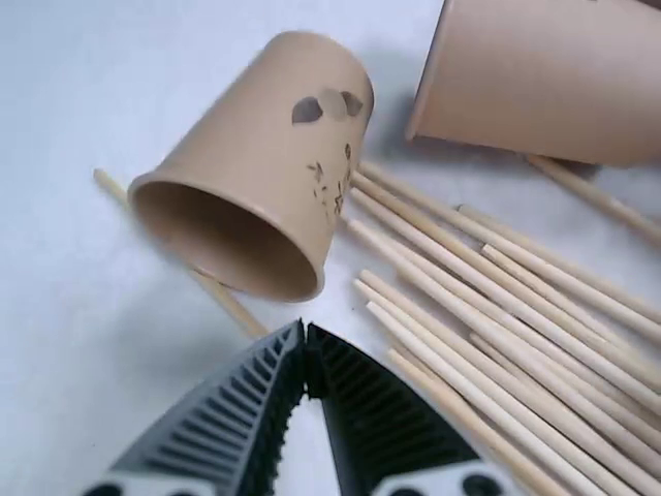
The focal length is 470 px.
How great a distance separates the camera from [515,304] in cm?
16.5

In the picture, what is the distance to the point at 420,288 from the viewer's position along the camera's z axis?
170mm

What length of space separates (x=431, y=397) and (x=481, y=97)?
99 mm

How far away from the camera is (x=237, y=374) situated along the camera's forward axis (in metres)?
0.108

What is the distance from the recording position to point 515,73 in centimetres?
13.9

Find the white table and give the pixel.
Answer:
(63,124)

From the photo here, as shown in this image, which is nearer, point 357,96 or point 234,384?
point 234,384

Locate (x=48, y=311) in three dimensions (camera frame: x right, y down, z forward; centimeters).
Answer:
(-10.9, 2.8, 19.0)

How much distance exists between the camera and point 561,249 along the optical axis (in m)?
0.172

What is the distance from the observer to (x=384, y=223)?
18.5cm

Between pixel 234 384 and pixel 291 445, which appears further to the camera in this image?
pixel 291 445

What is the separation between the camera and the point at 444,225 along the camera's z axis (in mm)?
181

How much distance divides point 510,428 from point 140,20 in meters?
0.242

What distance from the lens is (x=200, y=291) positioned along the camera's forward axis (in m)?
0.184

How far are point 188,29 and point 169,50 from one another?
0.014 metres

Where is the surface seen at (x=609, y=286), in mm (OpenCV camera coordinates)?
(100, 15, 163)

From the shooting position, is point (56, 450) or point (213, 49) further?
point (213, 49)

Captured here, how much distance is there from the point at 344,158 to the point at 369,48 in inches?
3.30
